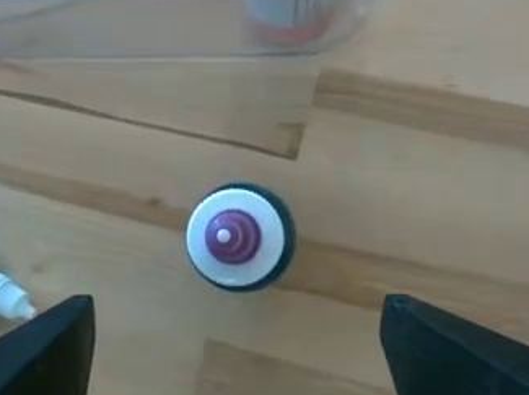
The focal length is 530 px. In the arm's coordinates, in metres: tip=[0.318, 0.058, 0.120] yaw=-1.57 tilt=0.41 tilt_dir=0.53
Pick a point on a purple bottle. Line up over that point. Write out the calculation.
Purple bottle: pixel (238, 236)
Spot straight below the gripper: (290, 274)
Error right in the image ≈ -0.007 m
Error up in the image ≈ 0.018 m
Image right, in the arm's axes = (cos(yaw), sin(yaw)) = (cos(-1.57), sin(-1.57)) = (0.001, -1.000)
Image up, in the arm's axes = (-sin(yaw), cos(yaw)) = (1.000, 0.001)
Move = error right × image right + error up × image up = -0.007 × (0.001, -1.000) + 0.018 × (1.000, 0.001) = (0.018, 0.007) m
Target = tip + move = (0.318, 0.058) + (0.018, 0.007) = (0.336, 0.065) m
Distance to move = √(0.018² + 0.007²) = 0.019 m
Lined up already (within 0.02 m)? 0.019 < 0.02, so yes
